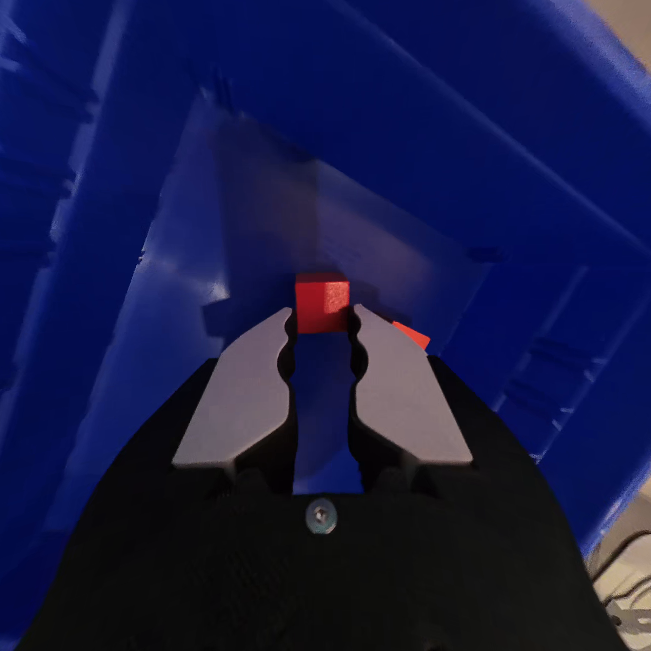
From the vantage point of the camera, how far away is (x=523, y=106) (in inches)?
2.76

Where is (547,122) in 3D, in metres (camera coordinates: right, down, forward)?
(0.058, -0.053, 0.071)

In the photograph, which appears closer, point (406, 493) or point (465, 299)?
point (406, 493)

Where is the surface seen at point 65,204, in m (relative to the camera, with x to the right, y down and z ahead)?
(-0.081, -0.038, 0.086)

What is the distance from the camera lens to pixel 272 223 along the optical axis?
143mm

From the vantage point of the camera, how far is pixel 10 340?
87mm

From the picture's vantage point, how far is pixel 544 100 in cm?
6.6

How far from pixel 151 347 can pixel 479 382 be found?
0.180 m

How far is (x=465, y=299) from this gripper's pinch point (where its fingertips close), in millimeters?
96

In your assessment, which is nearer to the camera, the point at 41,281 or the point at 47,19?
the point at 47,19

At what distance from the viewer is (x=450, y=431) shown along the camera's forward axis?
0.229 feet

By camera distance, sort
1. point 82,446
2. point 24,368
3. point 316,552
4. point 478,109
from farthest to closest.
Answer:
point 82,446 → point 24,368 → point 478,109 → point 316,552

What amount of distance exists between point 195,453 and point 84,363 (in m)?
0.105

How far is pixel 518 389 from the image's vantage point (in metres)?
0.132

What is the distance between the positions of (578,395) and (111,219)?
0.199 metres

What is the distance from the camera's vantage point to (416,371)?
89mm

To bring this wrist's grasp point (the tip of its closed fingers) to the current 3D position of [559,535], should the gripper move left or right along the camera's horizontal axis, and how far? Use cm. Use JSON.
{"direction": "right", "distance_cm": 4.5}

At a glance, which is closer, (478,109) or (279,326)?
(478,109)

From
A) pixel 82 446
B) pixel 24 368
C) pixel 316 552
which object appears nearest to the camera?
pixel 316 552

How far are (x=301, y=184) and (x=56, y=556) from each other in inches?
9.80

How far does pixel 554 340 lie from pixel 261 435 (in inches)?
5.35

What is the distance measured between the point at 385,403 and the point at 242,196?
0.395 ft

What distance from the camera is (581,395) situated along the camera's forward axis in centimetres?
11.0

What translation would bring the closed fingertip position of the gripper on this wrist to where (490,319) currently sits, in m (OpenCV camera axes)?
(0.097, 0.003, 0.013)

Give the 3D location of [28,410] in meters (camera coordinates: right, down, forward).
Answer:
(-0.117, 0.033, 0.108)

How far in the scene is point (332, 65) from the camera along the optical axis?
0.272 ft

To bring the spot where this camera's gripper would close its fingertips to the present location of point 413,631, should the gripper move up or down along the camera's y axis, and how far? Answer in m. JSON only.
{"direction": "down", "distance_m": 0.049}
